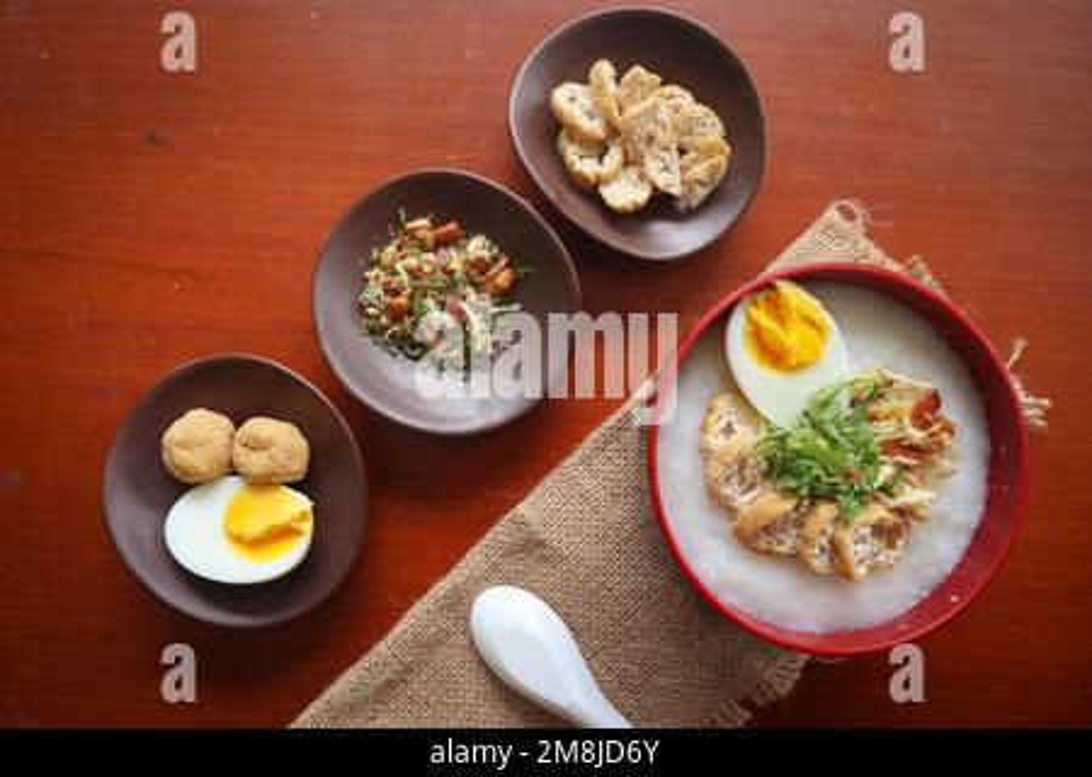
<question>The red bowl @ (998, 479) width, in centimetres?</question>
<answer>13.9 cm</answer>
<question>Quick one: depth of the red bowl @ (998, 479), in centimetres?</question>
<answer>53.8 cm</answer>
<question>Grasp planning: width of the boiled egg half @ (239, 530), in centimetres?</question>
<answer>4.1 cm</answer>
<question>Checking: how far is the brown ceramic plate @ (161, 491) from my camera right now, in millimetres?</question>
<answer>557 mm</answer>
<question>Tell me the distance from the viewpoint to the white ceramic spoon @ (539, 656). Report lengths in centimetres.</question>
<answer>54.8 cm</answer>
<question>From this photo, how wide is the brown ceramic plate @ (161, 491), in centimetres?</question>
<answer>10.4 cm</answer>
